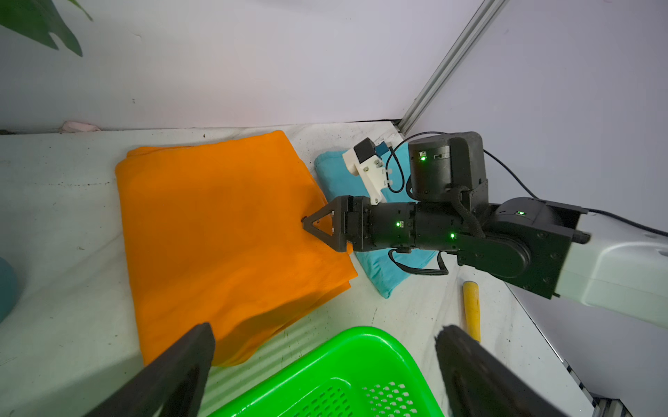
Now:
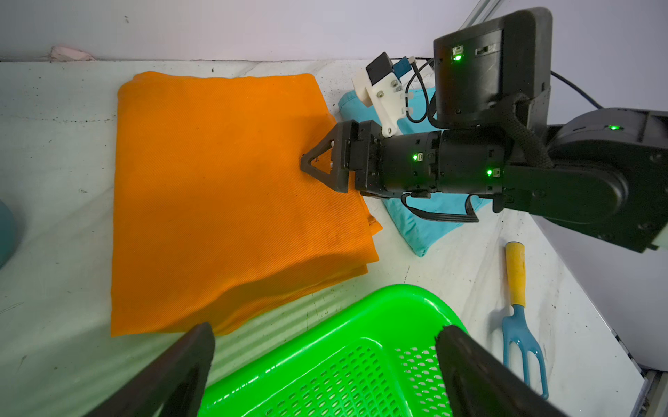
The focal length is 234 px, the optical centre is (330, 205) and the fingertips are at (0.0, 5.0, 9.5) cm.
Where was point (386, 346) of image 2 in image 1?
[354, 386]
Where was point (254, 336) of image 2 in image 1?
[233, 381]
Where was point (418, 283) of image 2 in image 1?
[383, 324]
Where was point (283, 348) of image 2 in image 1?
[258, 388]
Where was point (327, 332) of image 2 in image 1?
[298, 370]
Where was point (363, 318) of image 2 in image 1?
[329, 357]
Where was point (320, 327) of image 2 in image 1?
[292, 367]
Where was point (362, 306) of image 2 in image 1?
[328, 346]
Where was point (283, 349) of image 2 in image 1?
[258, 388]
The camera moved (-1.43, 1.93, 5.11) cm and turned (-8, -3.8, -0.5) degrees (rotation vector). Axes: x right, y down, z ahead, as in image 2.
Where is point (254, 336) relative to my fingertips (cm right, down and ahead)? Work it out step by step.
In image 1: (233, 381)
Lens distortion: small
Without the rotation = (233, 381) rotated by (8, 3.8, 0.5) degrees = (257, 330)
Disparity in y = 330 - 336 = -6 px, too small to triangulate
Depth: about 24.0 cm
Right of the camera: about -7.8 cm
Down from the camera: about 12.6 cm
Offset = (right, down, depth) - fingertips = (-7.8, 12.6, 24.0) - (0.0, 5.0, 9.5) = (-7.8, 7.6, 14.5) cm
Is that point where the fingertips would close? no
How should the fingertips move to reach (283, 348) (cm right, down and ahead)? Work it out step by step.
In image 1: (258, 388)
Lens distortion: small, but non-square pixels can throw off triangulation
Depth: about 16.1 cm
Right of the camera: about -3.2 cm
Down from the camera: about 9.2 cm
Offset = (right, down, depth) - fingertips = (-3.2, 9.2, 16.1) - (0.0, 5.0, 9.5) = (-3.2, 4.2, 6.6) cm
Is that point where the fingertips would close? no
